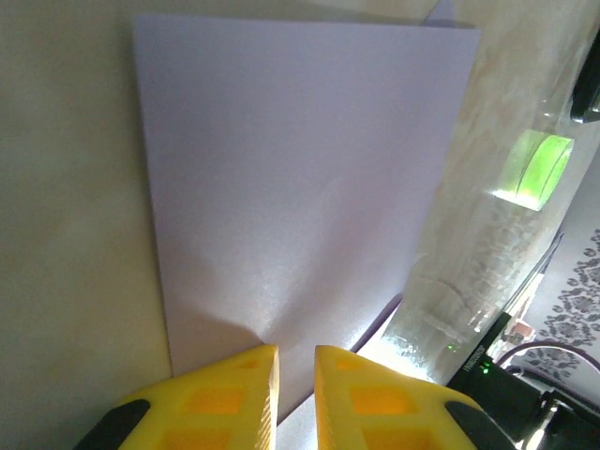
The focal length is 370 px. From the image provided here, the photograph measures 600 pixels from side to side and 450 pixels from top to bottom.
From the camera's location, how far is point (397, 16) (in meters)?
0.076

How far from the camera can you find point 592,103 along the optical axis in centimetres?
21.6

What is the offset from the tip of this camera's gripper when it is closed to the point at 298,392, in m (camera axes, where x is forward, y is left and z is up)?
(0.024, -0.001, -0.018)

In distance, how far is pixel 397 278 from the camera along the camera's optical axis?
137mm

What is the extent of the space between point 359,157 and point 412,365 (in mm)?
170

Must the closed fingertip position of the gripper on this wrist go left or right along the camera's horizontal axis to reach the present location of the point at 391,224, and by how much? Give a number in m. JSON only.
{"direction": "right", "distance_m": 0.029}

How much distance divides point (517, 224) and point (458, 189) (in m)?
0.155

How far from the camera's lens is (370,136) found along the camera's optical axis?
0.282 ft

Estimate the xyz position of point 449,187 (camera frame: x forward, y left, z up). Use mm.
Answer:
(138, -58, 15)

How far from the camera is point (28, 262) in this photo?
45mm

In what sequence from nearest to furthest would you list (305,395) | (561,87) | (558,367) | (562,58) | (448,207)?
(305,395) → (448,207) → (562,58) → (561,87) → (558,367)

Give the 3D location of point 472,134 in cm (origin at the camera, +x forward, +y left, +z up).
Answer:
(13.2, -6.4, 3.4)

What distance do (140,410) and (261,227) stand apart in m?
0.038

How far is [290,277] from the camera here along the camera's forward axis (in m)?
0.087

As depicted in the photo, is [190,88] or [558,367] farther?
[558,367]

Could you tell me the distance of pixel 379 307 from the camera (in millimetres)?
137

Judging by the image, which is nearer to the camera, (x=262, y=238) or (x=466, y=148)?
(x=262, y=238)

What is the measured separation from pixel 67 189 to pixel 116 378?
35mm

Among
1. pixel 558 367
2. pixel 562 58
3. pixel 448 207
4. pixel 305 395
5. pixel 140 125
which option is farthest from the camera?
pixel 558 367

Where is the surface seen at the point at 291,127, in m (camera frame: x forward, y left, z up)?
(0.067, 0.000, 0.018)

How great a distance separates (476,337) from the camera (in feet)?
1.215

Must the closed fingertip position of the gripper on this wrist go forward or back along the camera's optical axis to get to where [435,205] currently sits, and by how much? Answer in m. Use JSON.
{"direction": "forward", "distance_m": 0.041}

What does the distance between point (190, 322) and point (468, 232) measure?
155 mm

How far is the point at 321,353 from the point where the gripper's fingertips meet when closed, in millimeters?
12

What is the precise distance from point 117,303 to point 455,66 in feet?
0.334

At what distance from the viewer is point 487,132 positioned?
0.468 ft
